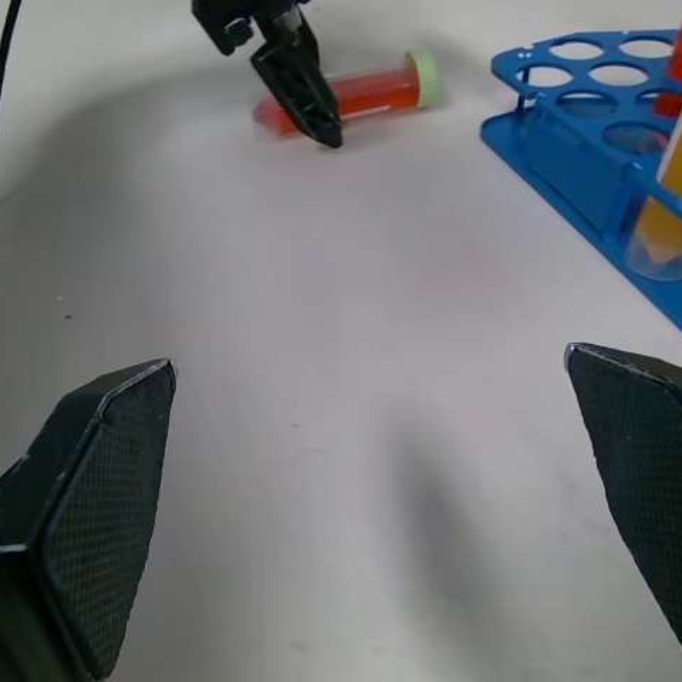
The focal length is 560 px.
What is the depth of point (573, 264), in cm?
25.8
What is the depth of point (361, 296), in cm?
25.0
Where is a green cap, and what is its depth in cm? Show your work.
Pixel: (426, 67)
Endpoints: (420, 49), (432, 105)
Apparent size = √((432 − 420)² + (105 − 49)²) = 57 px
True size ≈ 3.6 cm
Depth = focal length × true size ÷ apparent size = 560 × 3.6 ÷ 57 = 35.4 cm
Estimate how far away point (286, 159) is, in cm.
32.7
